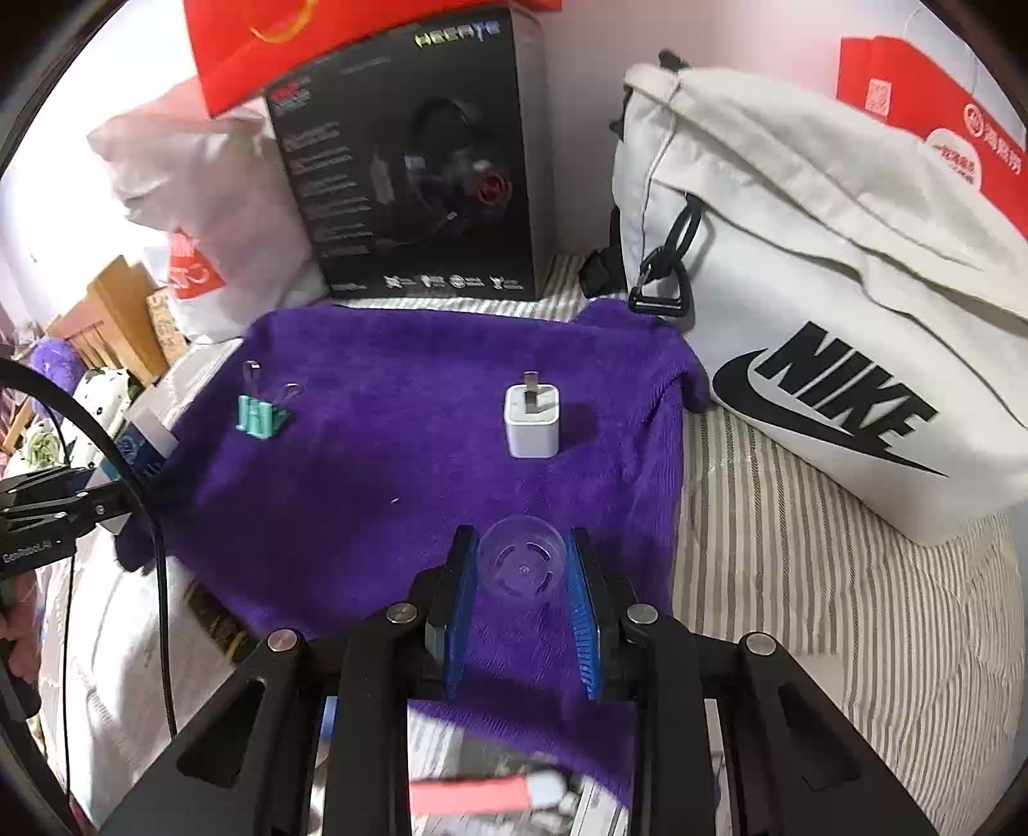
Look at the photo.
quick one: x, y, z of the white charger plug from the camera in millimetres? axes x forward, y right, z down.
(192, 4, -16)
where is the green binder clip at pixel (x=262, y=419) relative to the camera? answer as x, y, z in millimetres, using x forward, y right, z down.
(232, -181, -12)
